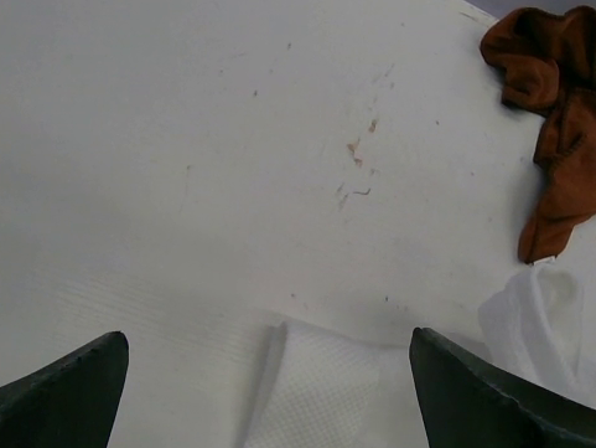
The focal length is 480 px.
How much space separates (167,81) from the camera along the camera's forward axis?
389 millimetres

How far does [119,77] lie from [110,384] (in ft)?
0.999

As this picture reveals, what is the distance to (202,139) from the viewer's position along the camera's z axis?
38.1cm

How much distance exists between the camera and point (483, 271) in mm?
419

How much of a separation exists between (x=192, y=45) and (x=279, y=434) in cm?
31.1

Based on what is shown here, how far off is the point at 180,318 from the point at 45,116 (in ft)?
0.575

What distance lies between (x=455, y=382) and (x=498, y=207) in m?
0.374

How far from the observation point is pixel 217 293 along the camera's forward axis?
0.343m

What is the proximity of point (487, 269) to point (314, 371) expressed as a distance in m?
0.196

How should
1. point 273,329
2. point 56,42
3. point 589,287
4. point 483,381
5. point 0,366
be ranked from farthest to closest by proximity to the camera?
point 589,287 > point 56,42 > point 273,329 > point 0,366 > point 483,381

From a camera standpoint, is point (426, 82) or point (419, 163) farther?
point (426, 82)

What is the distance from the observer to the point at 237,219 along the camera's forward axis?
36.7 cm

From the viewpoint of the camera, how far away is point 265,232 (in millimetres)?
370

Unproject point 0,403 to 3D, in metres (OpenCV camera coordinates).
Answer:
(-0.056, 0.034, 0.087)

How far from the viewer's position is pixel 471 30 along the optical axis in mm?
516

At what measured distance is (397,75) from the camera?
464 millimetres

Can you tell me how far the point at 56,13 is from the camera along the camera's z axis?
1.248ft

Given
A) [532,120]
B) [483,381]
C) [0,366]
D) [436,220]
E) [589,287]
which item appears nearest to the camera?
[483,381]

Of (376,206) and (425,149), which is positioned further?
(425,149)

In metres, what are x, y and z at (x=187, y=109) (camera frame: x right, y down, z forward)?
(-0.087, -0.089, 0.386)

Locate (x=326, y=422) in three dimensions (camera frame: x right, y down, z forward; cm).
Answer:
(1.9, 13.6, 32.1)

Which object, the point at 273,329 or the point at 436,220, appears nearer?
the point at 273,329

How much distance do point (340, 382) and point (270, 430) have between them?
0.056 meters
